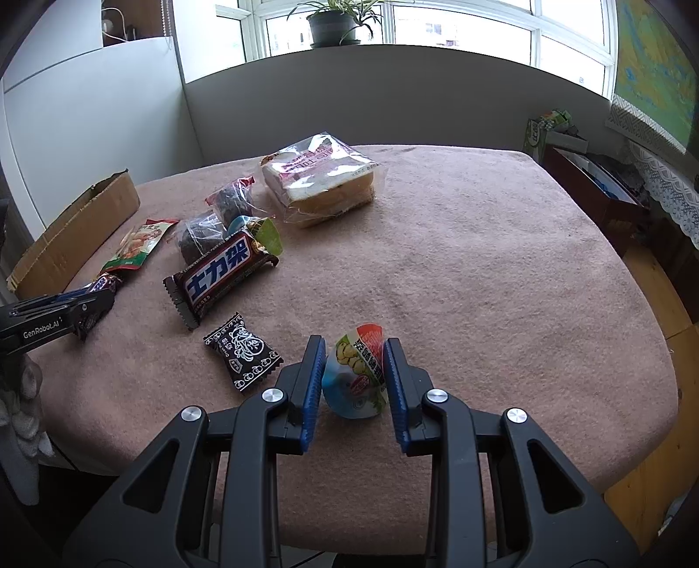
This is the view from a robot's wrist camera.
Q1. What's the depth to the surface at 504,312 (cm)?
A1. 14.2 cm

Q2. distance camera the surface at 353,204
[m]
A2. 0.227 m

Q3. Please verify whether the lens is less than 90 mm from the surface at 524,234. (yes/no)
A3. no

